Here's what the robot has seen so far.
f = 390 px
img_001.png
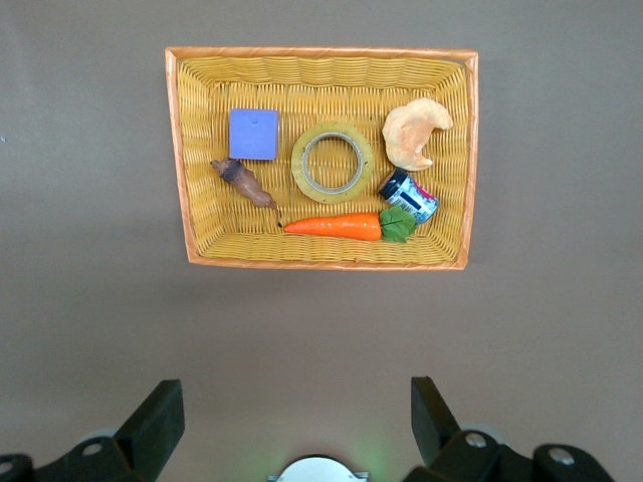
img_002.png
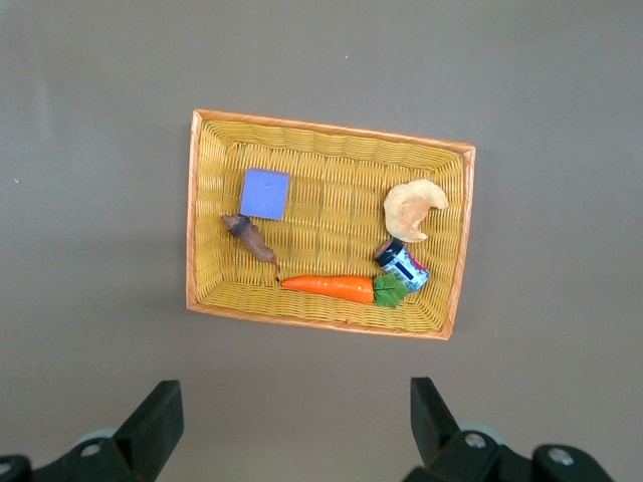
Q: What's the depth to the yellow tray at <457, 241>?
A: 21.9 inches
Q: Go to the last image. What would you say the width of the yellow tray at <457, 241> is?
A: 11.0 inches
